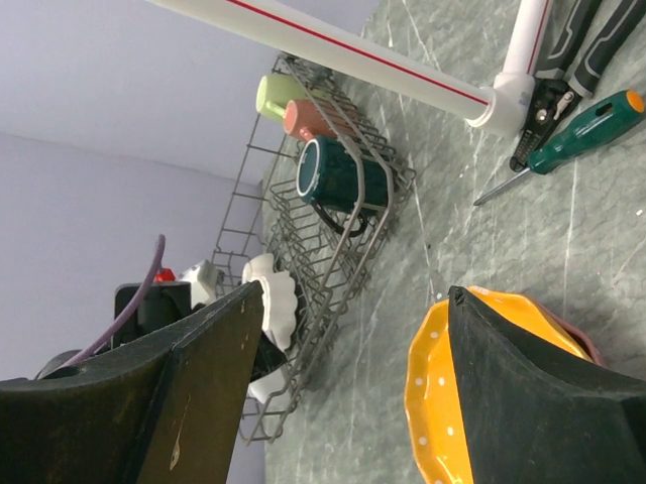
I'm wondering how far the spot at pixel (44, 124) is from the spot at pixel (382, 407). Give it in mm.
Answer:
around 798 mm
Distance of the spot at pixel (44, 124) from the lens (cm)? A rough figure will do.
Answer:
around 86 cm
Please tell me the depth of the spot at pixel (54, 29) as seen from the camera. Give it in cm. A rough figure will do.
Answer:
around 67 cm
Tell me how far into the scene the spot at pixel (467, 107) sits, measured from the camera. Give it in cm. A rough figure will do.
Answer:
around 33 cm
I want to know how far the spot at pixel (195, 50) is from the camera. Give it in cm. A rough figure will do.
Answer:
around 71 cm
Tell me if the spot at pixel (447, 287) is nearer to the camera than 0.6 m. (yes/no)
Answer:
yes
